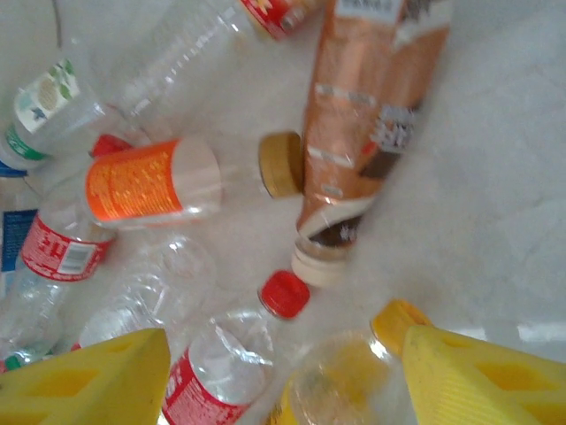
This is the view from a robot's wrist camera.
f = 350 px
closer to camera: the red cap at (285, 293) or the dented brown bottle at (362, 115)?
The dented brown bottle

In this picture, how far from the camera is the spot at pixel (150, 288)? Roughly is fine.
About 30 centimeters

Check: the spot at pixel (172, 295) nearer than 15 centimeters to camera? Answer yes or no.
No

